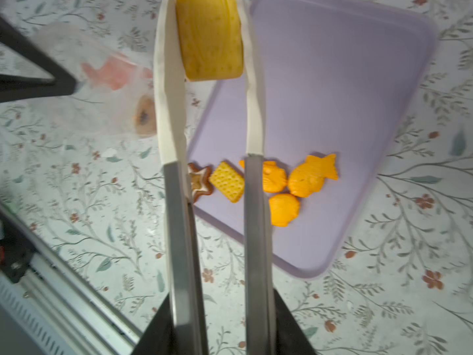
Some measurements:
Based on the wrist camera, what up or down move of the end effector aligns it with the lavender tray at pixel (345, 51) (cm)? Round it. Answer in JSON. Use signs: + is up.
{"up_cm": 9}
Along the approach axis, how far is the lavender tray ahead of the jaws (cm)? Round it. Answer in JSON.
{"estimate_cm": 25}
What lateral offset separates the lavender tray from the gripper's fingertips (cm)? Round it. Answer in JSON. Count right as positive.
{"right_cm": 15}
